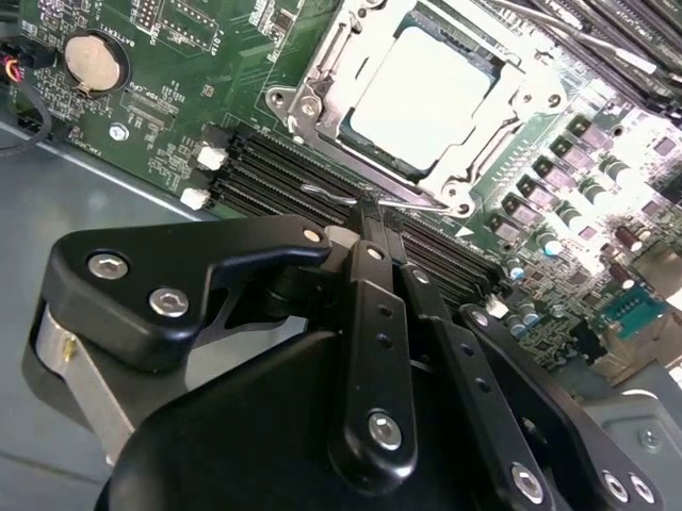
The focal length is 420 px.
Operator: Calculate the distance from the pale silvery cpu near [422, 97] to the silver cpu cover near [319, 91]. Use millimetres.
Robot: 39 millimeters
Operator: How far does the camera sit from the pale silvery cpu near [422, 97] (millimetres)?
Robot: 159 millimeters
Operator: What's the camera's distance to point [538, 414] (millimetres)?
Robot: 94 millimeters
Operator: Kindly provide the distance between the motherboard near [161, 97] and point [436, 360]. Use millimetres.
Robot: 148 millimeters
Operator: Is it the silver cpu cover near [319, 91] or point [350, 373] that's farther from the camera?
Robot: the silver cpu cover near [319, 91]
